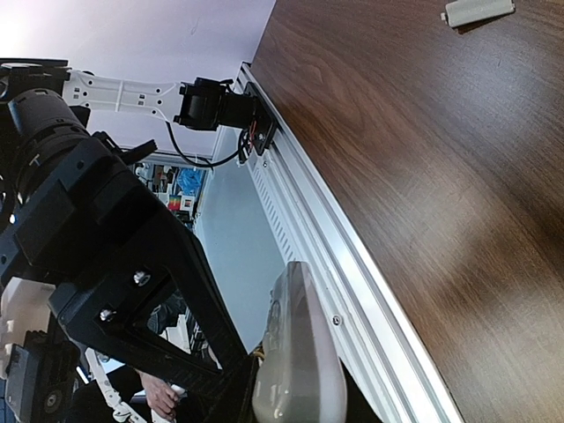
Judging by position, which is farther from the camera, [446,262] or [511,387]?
[446,262]

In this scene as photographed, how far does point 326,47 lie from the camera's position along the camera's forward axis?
1.136ft

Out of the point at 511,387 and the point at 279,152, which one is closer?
the point at 511,387

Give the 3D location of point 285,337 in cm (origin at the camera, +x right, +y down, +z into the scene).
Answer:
(0.0, 3.6, 8.0)

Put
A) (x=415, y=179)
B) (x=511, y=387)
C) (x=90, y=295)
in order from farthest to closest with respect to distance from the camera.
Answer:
1. (x=415, y=179)
2. (x=511, y=387)
3. (x=90, y=295)

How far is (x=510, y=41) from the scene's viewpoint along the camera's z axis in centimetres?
14.2

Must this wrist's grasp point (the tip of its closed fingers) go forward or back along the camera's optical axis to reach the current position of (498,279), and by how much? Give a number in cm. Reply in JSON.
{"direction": "forward", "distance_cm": 6.1}

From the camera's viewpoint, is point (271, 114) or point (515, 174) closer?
point (515, 174)

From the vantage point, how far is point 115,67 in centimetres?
55.6

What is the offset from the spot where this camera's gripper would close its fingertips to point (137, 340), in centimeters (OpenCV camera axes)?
(-6.0, -0.3, 0.8)

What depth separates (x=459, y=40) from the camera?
180 millimetres

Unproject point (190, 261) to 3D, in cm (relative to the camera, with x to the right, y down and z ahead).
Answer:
(-3.4, 1.8, 10.1)

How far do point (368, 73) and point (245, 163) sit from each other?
0.335 metres

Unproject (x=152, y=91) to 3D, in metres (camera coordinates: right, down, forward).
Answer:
(-0.204, -0.182, 0.404)

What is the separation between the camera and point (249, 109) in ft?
1.656

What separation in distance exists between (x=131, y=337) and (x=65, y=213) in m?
0.055

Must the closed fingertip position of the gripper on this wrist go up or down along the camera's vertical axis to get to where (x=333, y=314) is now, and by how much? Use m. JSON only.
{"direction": "down", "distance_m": 0.054}

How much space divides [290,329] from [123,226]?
0.064 metres

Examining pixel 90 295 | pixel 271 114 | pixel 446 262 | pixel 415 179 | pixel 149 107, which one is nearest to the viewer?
pixel 90 295

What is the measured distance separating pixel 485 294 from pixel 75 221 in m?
0.219

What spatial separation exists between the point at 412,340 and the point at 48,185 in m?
0.249

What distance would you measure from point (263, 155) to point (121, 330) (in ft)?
1.357

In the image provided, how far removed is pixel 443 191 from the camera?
0.198 meters

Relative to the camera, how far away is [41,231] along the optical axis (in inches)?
2.85

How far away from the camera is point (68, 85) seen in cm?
32.5

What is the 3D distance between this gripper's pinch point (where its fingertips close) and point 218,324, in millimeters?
31

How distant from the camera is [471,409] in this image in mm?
148
